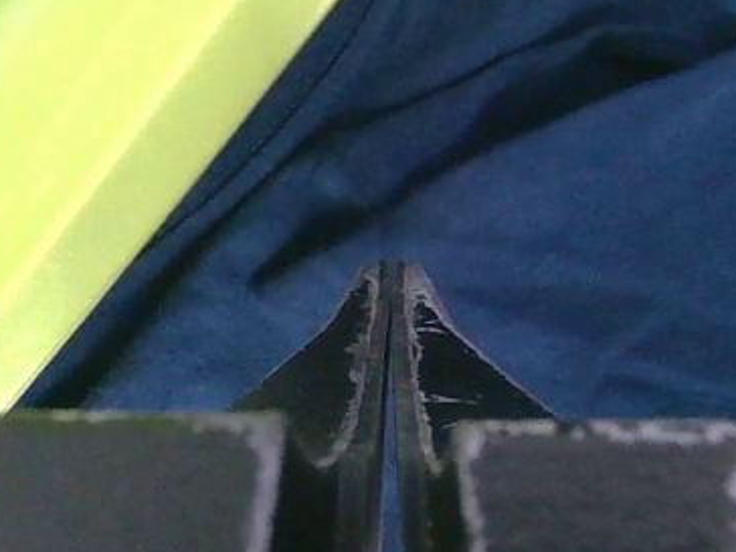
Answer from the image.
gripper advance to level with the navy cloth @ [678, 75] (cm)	4
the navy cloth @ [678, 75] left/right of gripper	right
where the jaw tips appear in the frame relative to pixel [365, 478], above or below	above
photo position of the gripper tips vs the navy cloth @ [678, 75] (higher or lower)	lower
